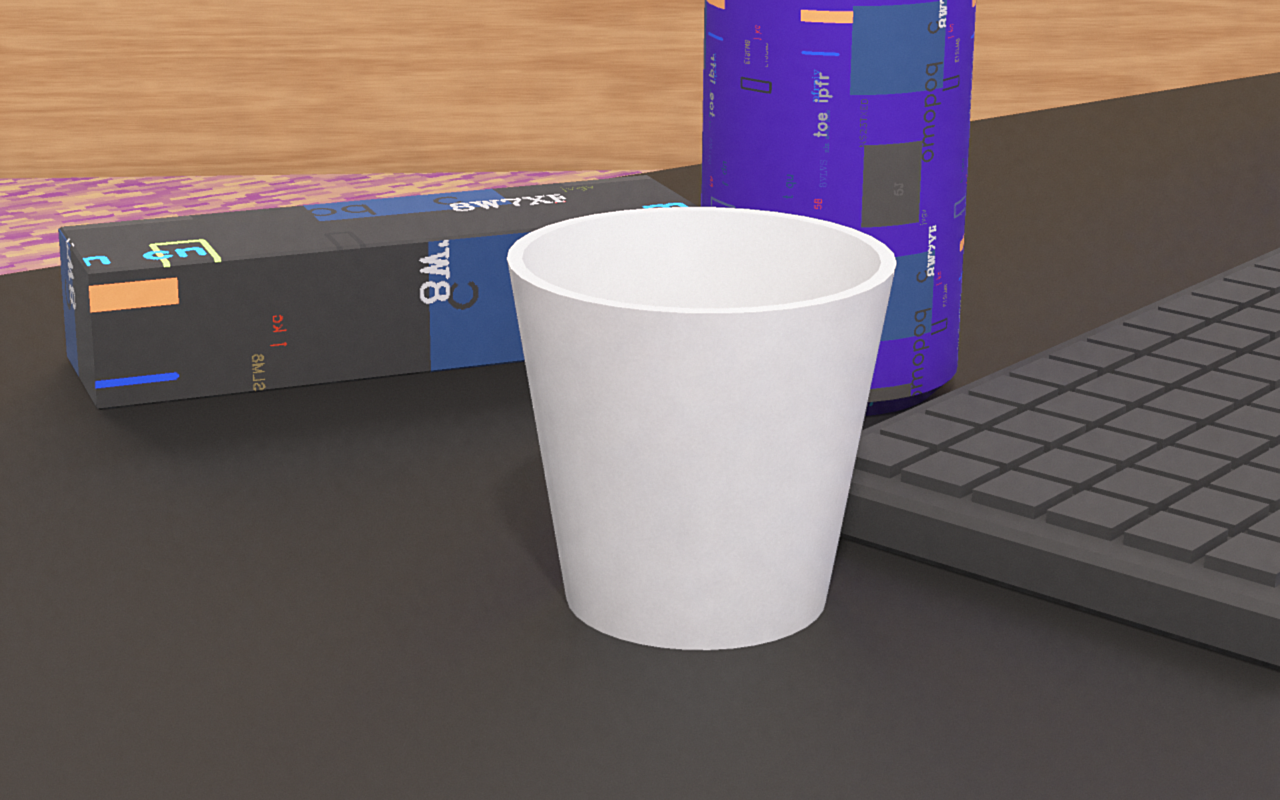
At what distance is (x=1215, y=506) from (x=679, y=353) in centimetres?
13.7

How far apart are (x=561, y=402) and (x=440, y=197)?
22.1 centimetres

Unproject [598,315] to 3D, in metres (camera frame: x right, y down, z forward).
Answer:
(-0.008, -0.016, 0.483)

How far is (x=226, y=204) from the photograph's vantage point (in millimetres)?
3270

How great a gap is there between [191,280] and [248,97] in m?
2.795

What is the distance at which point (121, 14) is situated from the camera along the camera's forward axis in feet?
10.938

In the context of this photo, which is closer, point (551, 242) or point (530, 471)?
point (551, 242)

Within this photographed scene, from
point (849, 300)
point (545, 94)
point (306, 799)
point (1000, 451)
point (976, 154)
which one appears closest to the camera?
point (306, 799)

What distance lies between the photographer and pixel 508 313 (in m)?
0.683

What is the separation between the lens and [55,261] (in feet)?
9.867

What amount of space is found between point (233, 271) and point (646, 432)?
197 mm

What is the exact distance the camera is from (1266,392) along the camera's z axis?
62.3 cm

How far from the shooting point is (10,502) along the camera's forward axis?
0.587 m

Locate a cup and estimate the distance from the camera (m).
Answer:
(699, 412), 0.486 m

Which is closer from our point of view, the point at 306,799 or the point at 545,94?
the point at 306,799

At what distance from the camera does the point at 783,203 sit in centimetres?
62.7

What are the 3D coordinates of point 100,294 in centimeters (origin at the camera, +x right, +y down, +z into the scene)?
(-13.8, -2.7, 63.9)

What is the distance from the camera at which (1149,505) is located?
21.52 inches
